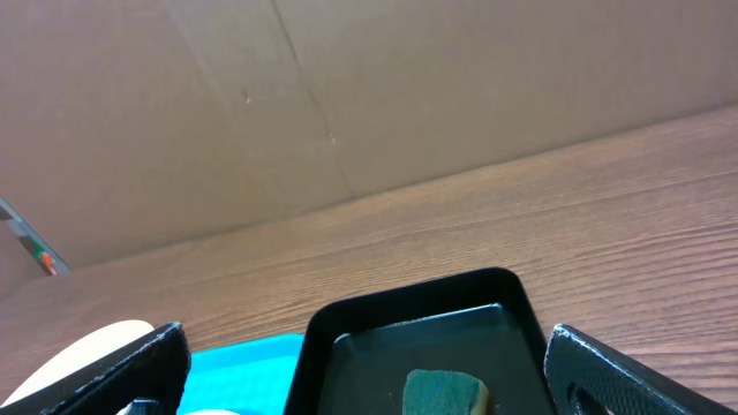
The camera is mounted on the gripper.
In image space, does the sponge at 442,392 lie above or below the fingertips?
In the picture, the sponge at 442,392 is below the fingertips.
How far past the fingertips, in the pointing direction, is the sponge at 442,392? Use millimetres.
The axial distance from the jaws to the sponge at 442,392 is 104 millimetres.
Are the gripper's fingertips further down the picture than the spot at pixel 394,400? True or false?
False.
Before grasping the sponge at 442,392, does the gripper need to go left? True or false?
false
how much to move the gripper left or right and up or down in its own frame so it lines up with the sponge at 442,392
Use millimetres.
The sideways and vertical offset from the gripper's axis to the sponge at 442,392 is 51 millimetres right and 146 millimetres down.
